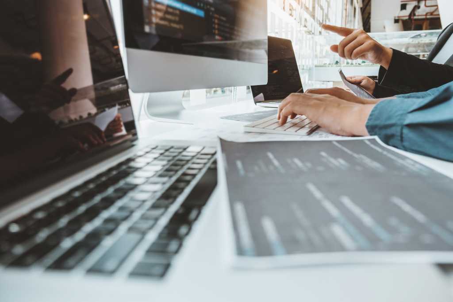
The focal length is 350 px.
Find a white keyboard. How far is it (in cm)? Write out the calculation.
Pixel: (285, 129)
Edges: (243, 126), (319, 126)
Apparent size = 319 − 243 = 76 px
Actual size ≈ 16.9 cm
Distance from the camera = focal length × actual size ÷ apparent size = 350 × 16.9 ÷ 76 = 77.8 cm
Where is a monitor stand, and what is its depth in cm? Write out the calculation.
Pixel: (165, 107)
Edges: (143, 101), (192, 123)
Apparent size = √((192 − 143)² + (123 − 101)²) = 54 px
Actual size ≈ 15.0 cm
Distance from the camera = focal length × actual size ÷ apparent size = 350 × 15.0 ÷ 54 = 97.2 cm
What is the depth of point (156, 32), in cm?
64.4
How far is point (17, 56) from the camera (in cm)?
48.5
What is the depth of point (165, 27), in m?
0.66
